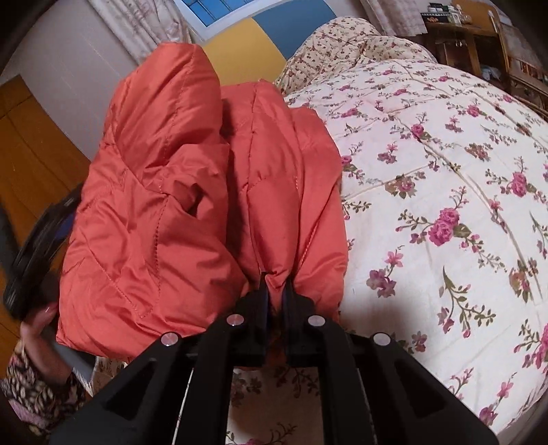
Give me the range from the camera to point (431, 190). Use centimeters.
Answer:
13.1
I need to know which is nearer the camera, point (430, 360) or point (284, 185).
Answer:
point (430, 360)
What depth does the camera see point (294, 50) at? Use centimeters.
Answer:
75.5
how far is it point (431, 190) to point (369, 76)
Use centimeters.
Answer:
33.7
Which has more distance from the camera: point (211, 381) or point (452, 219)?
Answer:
point (452, 219)
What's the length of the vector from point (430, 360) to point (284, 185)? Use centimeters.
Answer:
14.2
